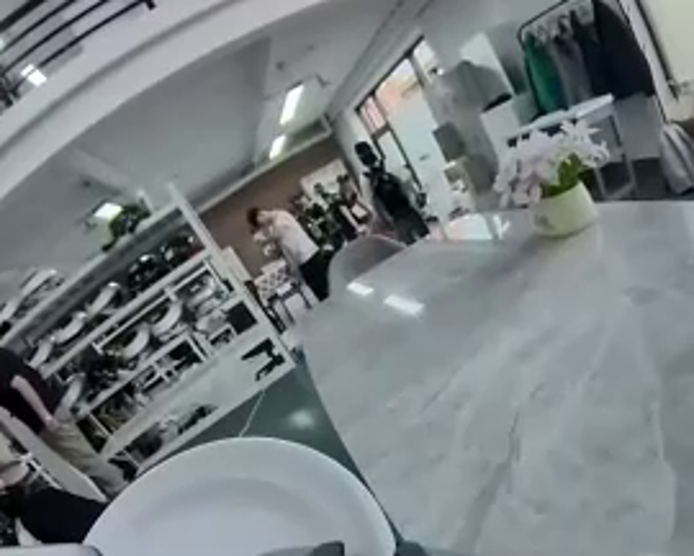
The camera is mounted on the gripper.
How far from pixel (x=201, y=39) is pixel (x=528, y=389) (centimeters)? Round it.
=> Approximately 308 cm.
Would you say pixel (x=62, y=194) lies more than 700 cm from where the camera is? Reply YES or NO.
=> NO
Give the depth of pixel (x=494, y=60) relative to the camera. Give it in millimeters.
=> Looks like 3232 mm.
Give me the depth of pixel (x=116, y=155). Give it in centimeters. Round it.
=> Its depth is about 362 cm.
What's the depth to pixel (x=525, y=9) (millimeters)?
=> Pixel (x=525, y=9) sits about 2909 mm away.
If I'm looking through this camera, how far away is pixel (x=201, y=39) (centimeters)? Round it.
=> Around 255 cm.
